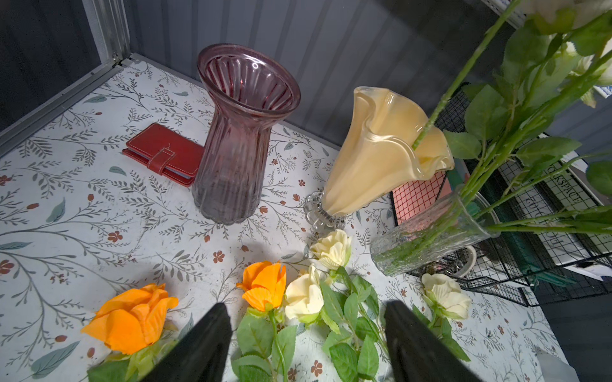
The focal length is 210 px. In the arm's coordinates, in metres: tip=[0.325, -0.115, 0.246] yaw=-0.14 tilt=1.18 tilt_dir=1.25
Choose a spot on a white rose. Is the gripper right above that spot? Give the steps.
White rose: pixel (443, 289)
Where the gripper would land: (231, 352)
Offset right in the image ≈ 0.351 m
Offset up in the image ≈ 0.092 m
Image right, in the arm's axes = (cos(yaw), sin(yaw)) = (cos(-0.14), sin(-0.14)) = (0.990, -0.140)
Image up, in the arm's axes = (-sin(yaw), cos(yaw)) = (0.140, 0.990)
Move = offset right × image right + offset up × image up = 0.351 × (0.990, -0.140) + 0.092 × (0.140, 0.990) = (0.360, 0.042) m
Target = tip + move = (0.325, -0.115) + (0.360, 0.042) = (0.685, -0.073) m
Length of the move = √(0.360² + 0.042²) = 0.362 m
Lined up (within 0.02 m)? 0.362 ≥ 0.02, so no
